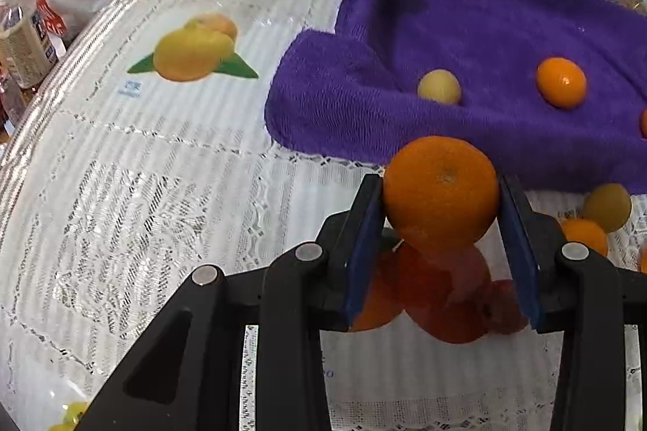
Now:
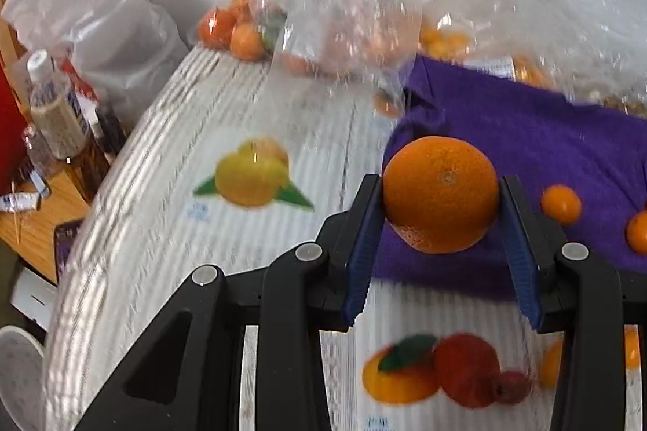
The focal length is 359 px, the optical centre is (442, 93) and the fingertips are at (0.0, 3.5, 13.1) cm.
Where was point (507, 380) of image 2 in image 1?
[499, 291]
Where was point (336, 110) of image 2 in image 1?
out of view
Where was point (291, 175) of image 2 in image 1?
[236, 47]
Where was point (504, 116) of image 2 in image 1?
out of view
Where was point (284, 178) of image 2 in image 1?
[229, 51]
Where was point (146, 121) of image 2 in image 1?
[98, 17]
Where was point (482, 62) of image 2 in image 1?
out of view
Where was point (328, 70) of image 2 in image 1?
out of view
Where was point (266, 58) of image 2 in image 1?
out of view
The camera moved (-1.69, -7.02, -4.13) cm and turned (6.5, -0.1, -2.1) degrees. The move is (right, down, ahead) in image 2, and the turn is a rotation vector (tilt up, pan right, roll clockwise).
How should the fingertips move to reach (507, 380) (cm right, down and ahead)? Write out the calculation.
Same point in image 1: (499, 291)
Lens distortion: too large to triangulate
Estimated depth ≈ 15.2 cm
Right of the camera ≈ 3.7 cm
Down from the camera ≈ 16.2 cm
Offset = (right, down, depth) - fingertips = (3.7, 16.2, 15.2) - (0.0, 3.5, 13.1) = (3.7, 12.7, 2.1) cm
Is that point where the fingertips would close? no
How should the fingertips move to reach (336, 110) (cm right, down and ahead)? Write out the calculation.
Same point in image 1: out of view, so can't triangulate
Estimated depth ≈ 30.5 cm
Right of the camera ≈ -9.3 cm
Down from the camera ≈ 1.5 cm
Offset = (right, down, depth) - fingertips = (-9.3, 1.5, 30.5) - (0.0, 3.5, 13.1) = (-9.3, -2.0, 17.4) cm
Is that point where the fingertips would close? no
